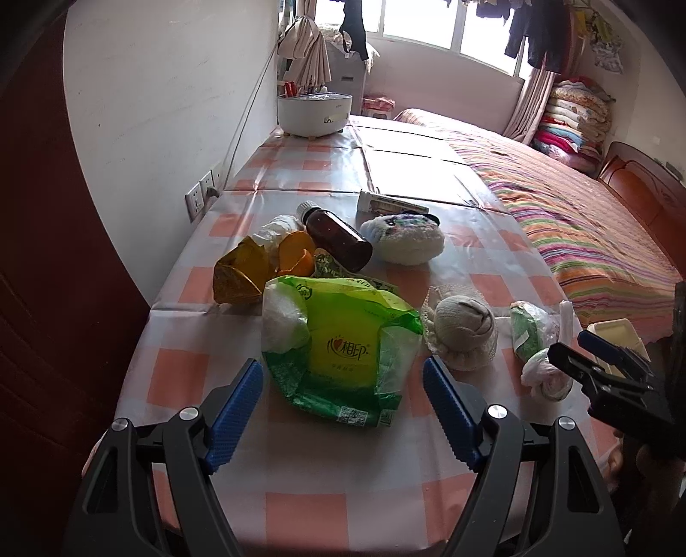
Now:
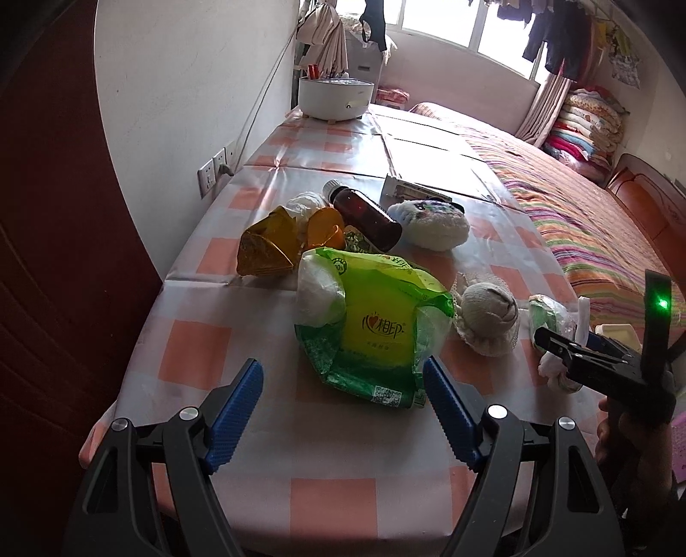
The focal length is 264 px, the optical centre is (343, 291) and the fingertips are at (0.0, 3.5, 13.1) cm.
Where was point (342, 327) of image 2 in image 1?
[308, 351]
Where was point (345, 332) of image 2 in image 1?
[312, 355]
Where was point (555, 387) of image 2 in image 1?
[537, 396]
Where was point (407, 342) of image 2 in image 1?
[372, 363]
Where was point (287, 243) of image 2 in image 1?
[258, 270]
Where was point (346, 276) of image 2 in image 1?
[311, 301]
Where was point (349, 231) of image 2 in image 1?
[319, 253]
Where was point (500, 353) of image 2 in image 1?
[478, 365]
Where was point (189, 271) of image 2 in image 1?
[172, 300]
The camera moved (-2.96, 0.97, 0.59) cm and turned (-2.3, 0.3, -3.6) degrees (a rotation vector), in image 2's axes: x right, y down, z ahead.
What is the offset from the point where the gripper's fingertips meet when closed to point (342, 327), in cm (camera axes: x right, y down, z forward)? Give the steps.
Match in image 1: (308, 351)
Lens distortion: small
Without the rotation = (308, 351) rotated by (2.3, -0.3, 3.6) degrees = (304, 338)
Shift in x = 304 - 342 = -38 px
Pixels from centre = 304 - 343 = -39 px
Depth = (focal length · move right - pixels from centre · move ahead) / shift = (264 · (-2.96) - (-39) · 0.59) / (-38) = (-781.44 - (-23.01)) / (-38) = -758.43 / (-38) = 20.0 cm
Right of the camera = (x - centre x) · depth / focal length = (342 - 343) · 20.0 / 264 = -0.1 cm
Down from the camera = (y - centre y) · depth / focal length = (327 - 291) · 20.0 / 264 = 2.7 cm
Offset = (right, down, depth) - fingertips = (-0.1, 2.7, 20.0) - (0.0, 3.5, 13.1) = (-0.1, -0.8, 6.9) cm
Between the fingers? no
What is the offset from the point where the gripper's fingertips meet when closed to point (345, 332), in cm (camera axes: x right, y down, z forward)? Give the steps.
Match in image 1: (312, 355)
Lens distortion: small
Without the rotation = (312, 355) rotated by (2.3, -0.3, 3.6) degrees = (307, 342)
Shift in x = 307 - 345 = -38 px
Pixels from centre = 307 - 343 = -36 px
Depth = (focal length · move right - pixels from centre · move ahead) / shift = (264 · (-2.96) - (-36) · 0.59) / (-38) = (-781.44 - (-21.24)) / (-38) = -760.2 / (-38) = 20.0 cm
Right of the camera = (x - centre x) · depth / focal length = (345 - 343) · 20.0 / 264 = 0.2 cm
Down from the camera = (y - centre y) · depth / focal length = (332 - 291) · 20.0 / 264 = 3.1 cm
Offset = (right, down, depth) - fingertips = (0.2, 3.1, 20.0) - (0.0, 3.5, 13.1) = (0.2, -0.4, 6.9) cm
Between the fingers? no
